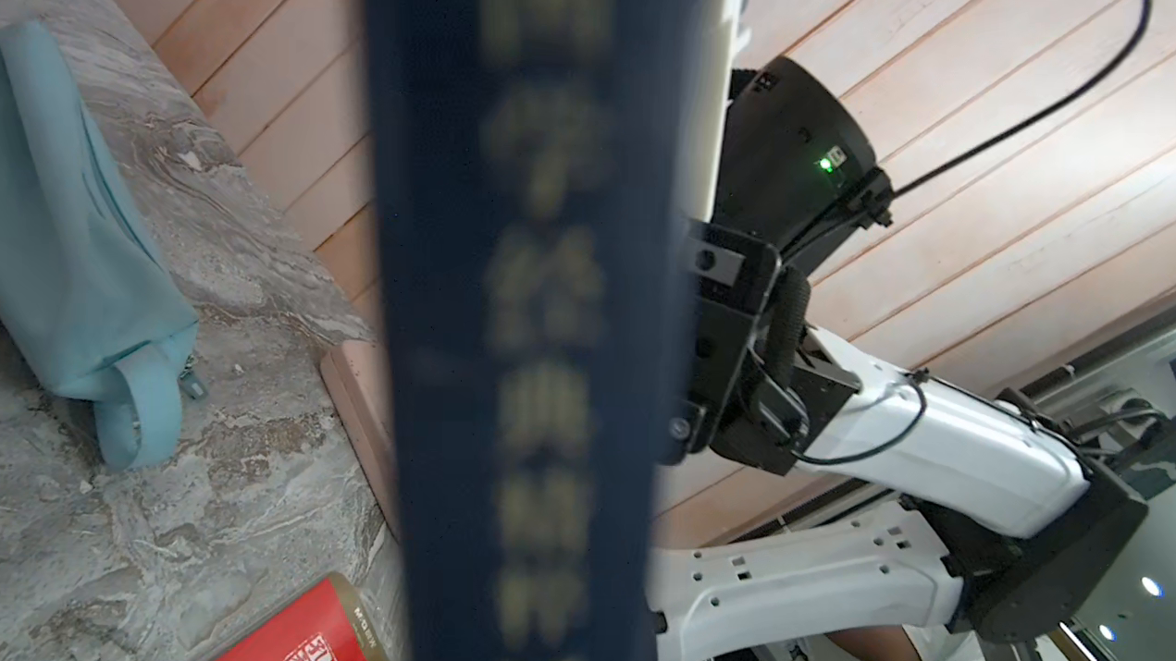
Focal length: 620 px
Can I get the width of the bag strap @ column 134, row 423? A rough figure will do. 4 centimeters
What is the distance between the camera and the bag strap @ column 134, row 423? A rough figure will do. 30 centimeters
